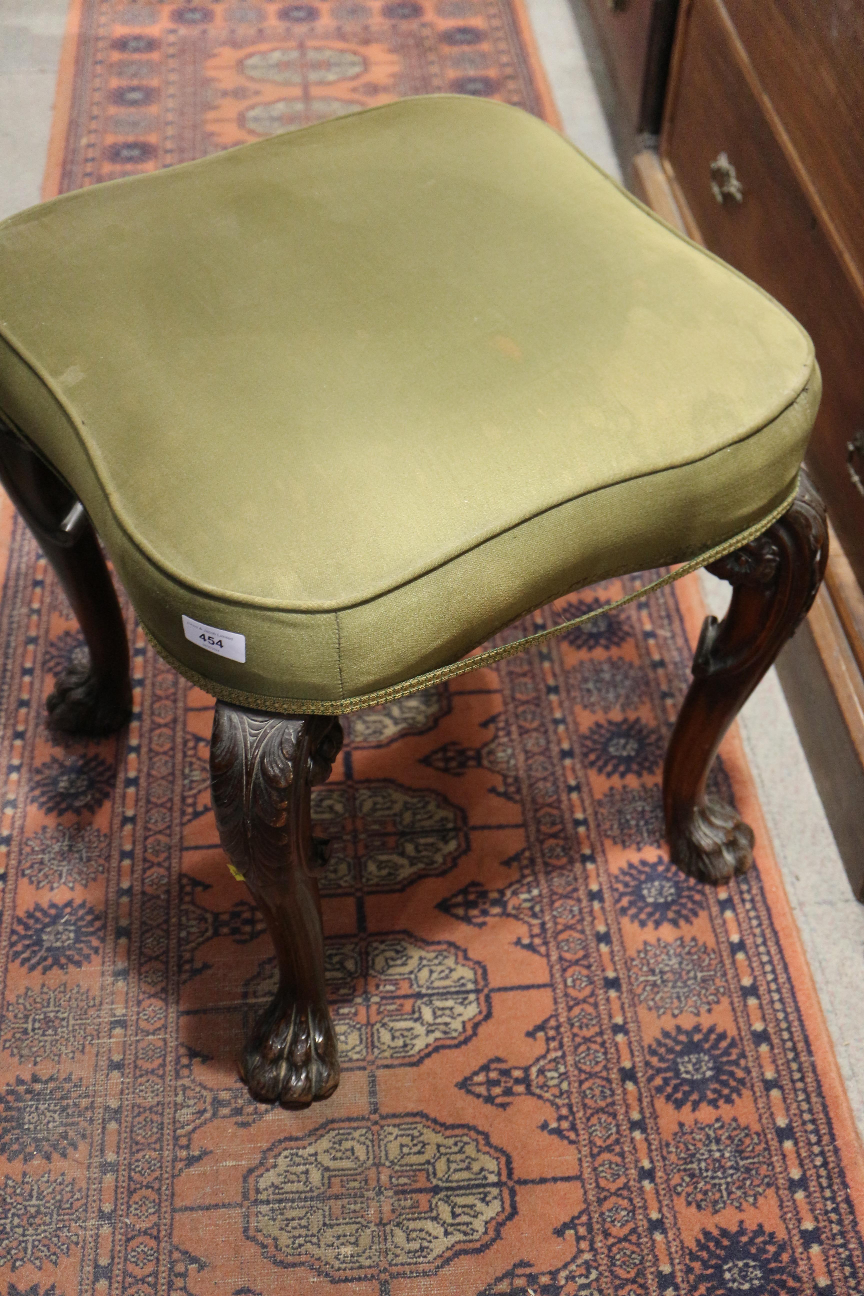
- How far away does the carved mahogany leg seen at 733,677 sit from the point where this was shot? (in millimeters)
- 1443 millimeters from the camera.
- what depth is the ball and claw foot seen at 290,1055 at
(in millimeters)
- Roughly 1446 millimeters.
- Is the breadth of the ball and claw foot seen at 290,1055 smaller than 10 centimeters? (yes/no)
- Yes
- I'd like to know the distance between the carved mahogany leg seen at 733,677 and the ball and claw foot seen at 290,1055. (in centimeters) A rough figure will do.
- Looks like 44 centimeters.
